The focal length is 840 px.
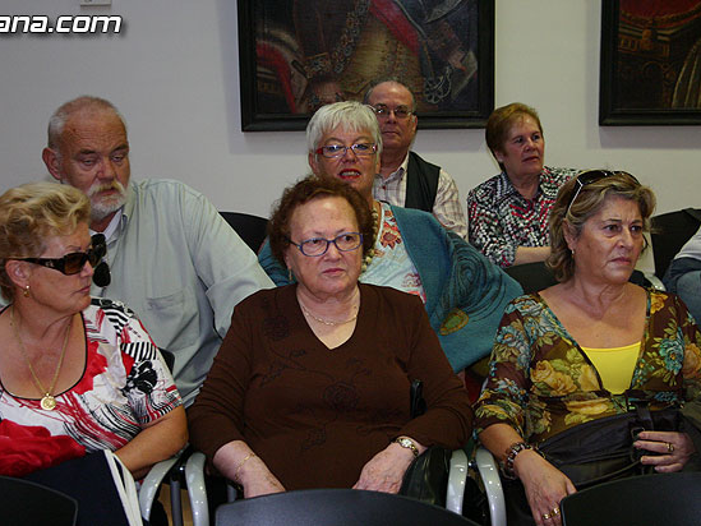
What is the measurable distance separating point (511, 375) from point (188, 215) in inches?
44.5

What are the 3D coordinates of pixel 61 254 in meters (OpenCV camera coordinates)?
(-0.69, -0.02, 2.00)

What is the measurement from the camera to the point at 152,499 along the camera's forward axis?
190 centimetres

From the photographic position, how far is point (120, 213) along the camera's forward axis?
2.65 metres

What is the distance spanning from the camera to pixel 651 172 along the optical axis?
457 centimetres

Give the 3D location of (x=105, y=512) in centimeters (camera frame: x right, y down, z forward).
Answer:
(-50, 51, 172)

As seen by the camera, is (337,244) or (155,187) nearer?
(337,244)

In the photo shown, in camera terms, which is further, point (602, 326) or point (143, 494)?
point (602, 326)

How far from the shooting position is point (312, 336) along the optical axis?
224 cm

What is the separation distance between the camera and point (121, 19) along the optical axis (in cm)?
445

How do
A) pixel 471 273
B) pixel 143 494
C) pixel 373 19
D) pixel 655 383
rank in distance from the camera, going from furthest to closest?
pixel 373 19 → pixel 471 273 → pixel 655 383 → pixel 143 494

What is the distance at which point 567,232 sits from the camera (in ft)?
7.86

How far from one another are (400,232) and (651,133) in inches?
92.0

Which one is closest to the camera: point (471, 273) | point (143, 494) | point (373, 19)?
point (143, 494)

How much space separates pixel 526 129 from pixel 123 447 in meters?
2.46

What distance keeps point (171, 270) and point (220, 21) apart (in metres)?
2.23

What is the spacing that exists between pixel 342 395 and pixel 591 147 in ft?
9.46

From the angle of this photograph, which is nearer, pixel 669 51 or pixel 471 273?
pixel 471 273

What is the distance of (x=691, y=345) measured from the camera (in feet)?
7.52

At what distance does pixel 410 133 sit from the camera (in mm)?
3786

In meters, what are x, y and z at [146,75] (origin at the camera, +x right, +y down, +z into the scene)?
(-1.10, -1.00, 4.49)

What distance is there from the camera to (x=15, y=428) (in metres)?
1.93

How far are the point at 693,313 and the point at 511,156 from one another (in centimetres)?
113
